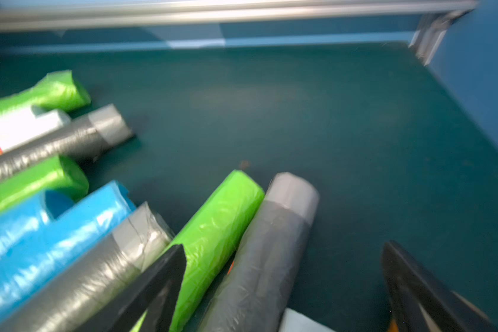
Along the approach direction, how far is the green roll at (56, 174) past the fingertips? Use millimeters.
I'd say 105 mm.

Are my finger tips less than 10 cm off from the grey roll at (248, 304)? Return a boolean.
true

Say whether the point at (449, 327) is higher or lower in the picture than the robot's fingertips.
In the picture, the point at (449, 327) appears lower than the robot's fingertips.

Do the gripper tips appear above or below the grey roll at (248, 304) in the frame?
In the frame, the gripper tips are above the grey roll at (248, 304).

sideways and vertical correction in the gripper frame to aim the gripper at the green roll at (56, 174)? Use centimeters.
It's 22.6 cm left and 2.6 cm down in the gripper's frame.

